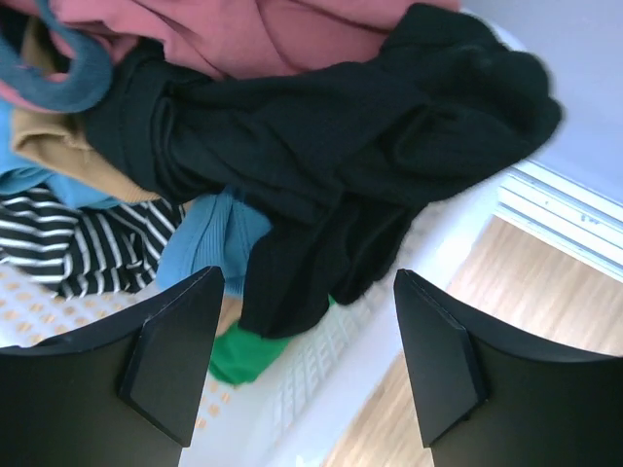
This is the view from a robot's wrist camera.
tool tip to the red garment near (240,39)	10 centimetres
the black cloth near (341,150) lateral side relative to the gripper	Right
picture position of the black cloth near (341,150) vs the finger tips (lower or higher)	Higher
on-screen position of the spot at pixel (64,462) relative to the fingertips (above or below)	Below
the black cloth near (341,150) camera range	13 centimetres
